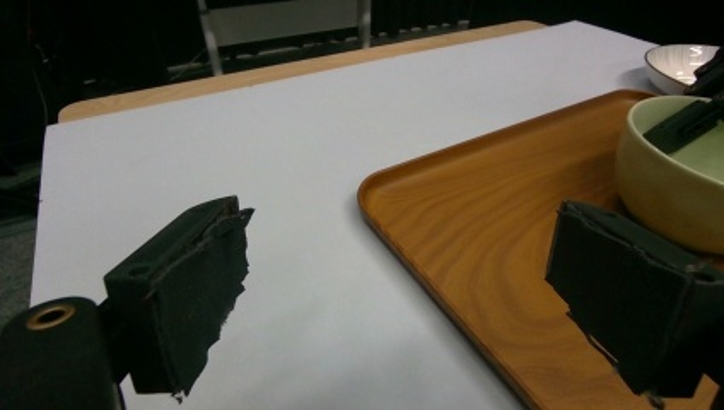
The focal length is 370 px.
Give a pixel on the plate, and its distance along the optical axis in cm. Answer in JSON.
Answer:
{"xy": [675, 65], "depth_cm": 45.9}

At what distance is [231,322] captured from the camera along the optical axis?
202 millimetres

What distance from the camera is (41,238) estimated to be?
25.1 cm

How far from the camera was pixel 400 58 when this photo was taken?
0.506 metres

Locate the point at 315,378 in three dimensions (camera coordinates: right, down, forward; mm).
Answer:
(-23, 84, 180)

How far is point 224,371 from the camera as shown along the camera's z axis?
18.2cm

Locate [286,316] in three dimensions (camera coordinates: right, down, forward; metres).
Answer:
(-0.042, 0.062, 0.206)

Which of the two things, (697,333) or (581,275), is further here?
(581,275)

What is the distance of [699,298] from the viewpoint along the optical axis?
0.060 meters

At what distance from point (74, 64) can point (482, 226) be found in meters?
1.987

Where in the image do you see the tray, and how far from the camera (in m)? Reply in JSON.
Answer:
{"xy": [477, 222], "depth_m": 0.259}

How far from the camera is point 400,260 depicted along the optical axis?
236 mm

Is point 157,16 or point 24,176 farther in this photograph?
point 157,16

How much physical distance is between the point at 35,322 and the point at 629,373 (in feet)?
0.352

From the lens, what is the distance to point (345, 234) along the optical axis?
25.4 centimetres

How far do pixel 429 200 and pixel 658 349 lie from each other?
213 mm

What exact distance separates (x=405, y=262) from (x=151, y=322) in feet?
0.577

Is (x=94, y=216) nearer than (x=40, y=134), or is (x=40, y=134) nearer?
(x=94, y=216)

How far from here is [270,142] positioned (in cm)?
34.4
